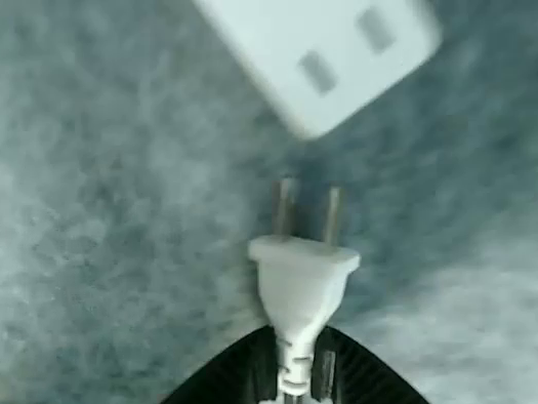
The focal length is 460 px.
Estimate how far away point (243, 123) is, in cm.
10.2
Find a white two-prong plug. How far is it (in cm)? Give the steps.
Position in the image: (303, 274)
Edge pixels: (259, 270), (341, 302)
Span in the image = sqrt((341 - 259)^2 + (302 - 270)^2) = 88 px
Real span ≈ 2.1 cm
Distance = focal length * real span / span in the image = 460 * 2.1 / 88 = 11.0 cm
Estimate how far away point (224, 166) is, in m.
0.11
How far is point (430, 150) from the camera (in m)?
0.10
